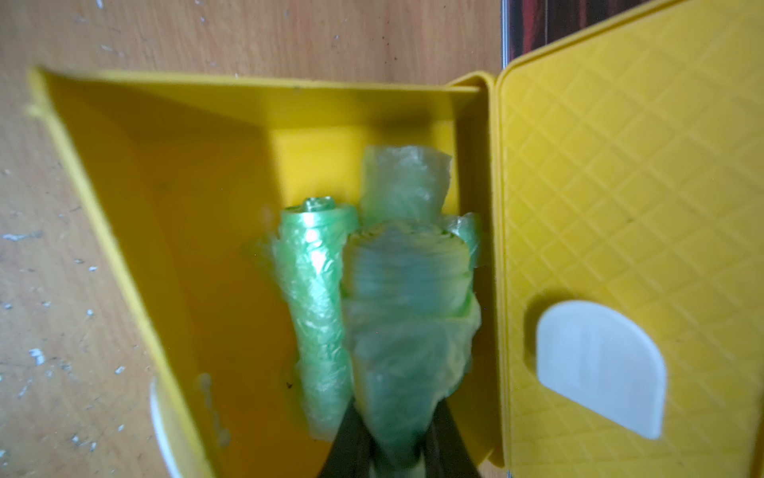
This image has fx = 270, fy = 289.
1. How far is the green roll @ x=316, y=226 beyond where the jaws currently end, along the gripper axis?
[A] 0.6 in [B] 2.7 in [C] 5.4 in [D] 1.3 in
D
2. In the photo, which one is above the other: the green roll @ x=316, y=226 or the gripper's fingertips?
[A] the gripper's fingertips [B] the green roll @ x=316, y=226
B
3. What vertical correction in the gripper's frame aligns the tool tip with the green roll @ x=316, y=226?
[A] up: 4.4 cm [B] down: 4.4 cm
A
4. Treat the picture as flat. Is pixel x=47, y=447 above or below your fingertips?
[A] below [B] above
A
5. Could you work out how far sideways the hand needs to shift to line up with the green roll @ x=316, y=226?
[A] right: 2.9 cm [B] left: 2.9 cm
B
